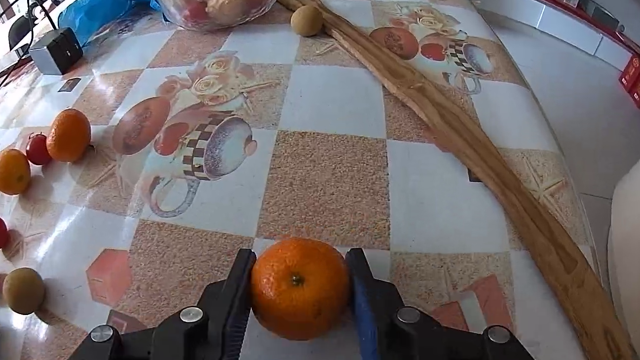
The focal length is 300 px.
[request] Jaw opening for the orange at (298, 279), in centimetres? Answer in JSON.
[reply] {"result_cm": 3.3}
